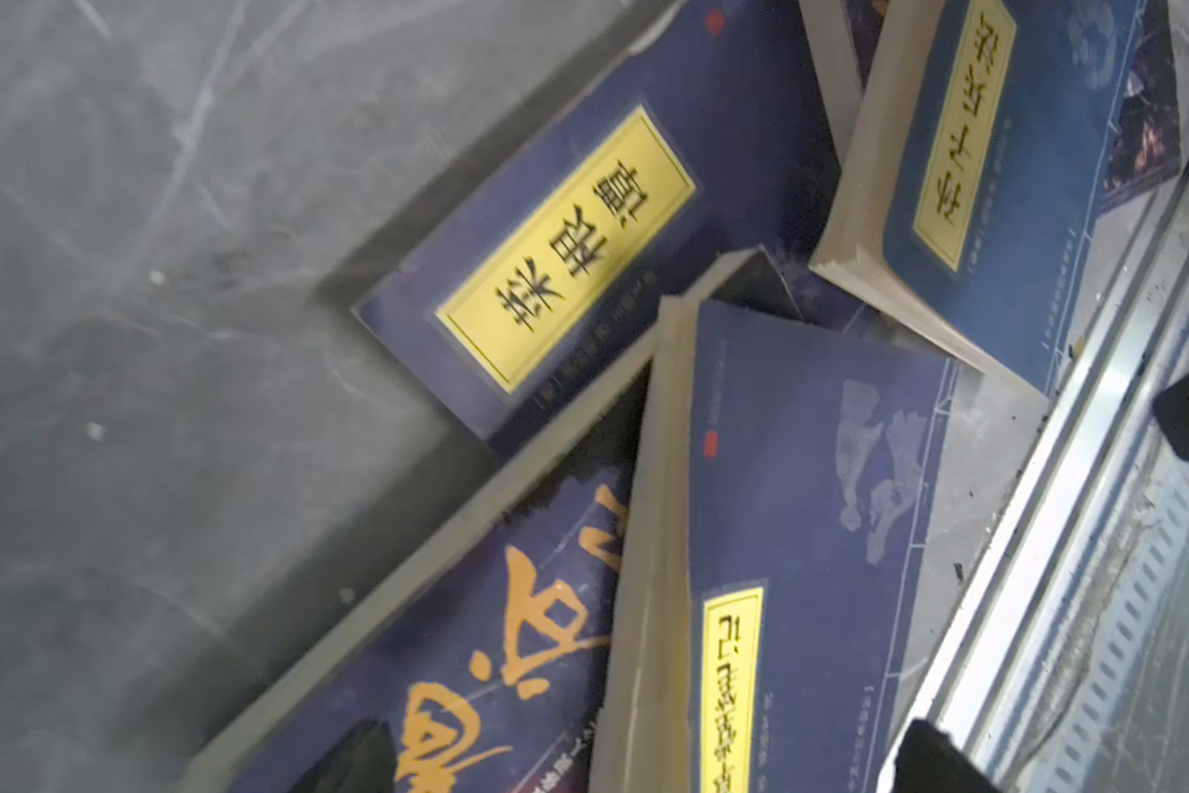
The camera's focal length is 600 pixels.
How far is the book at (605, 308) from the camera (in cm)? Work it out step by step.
Actual span ~ 16.7 cm
Opposite edges: (474, 431), (822, 107)
Span in the image = sqrt((822 - 474)**2 + (431 - 107)**2) = 475 px
Distance from the camera = focal length * actual span / span in the image = 600 * 16.7 / 475 = 21.1 cm
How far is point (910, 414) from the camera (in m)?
0.221
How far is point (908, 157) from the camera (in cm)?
18.9
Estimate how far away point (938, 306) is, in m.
0.207
